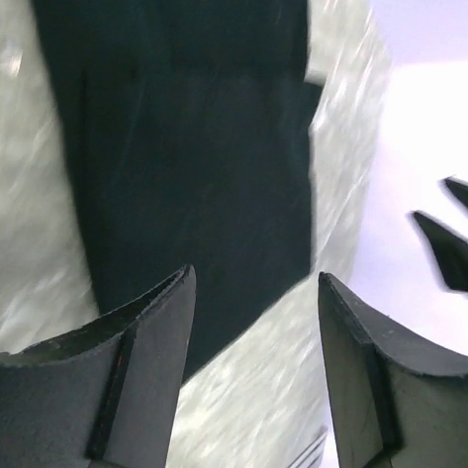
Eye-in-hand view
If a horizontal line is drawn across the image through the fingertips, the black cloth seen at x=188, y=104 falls above it.
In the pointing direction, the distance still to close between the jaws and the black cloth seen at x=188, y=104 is 16 centimetres.
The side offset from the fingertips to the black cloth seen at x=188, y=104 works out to 5 centimetres to the left.
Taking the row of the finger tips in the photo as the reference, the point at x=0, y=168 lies above it.
